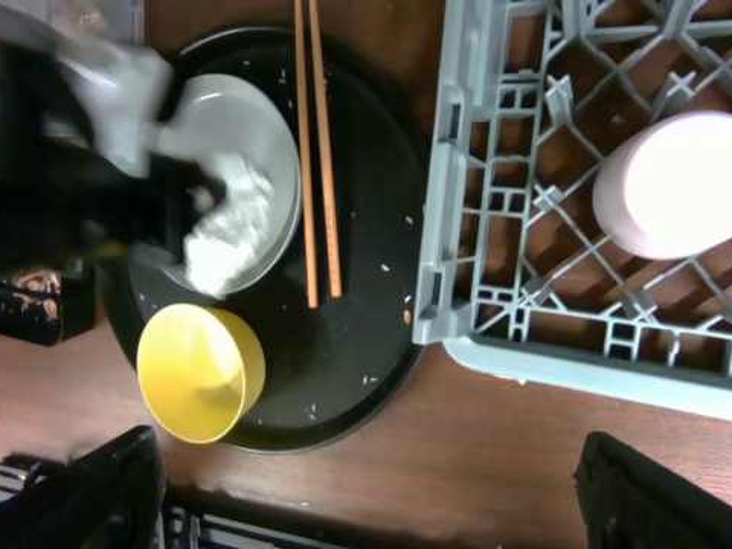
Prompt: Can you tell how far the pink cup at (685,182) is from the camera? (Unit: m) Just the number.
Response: 0.21

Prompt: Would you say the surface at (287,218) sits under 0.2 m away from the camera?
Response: Nope

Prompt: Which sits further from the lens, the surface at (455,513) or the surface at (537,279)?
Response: surface at (455,513)

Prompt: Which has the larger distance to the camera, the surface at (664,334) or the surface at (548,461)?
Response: surface at (548,461)

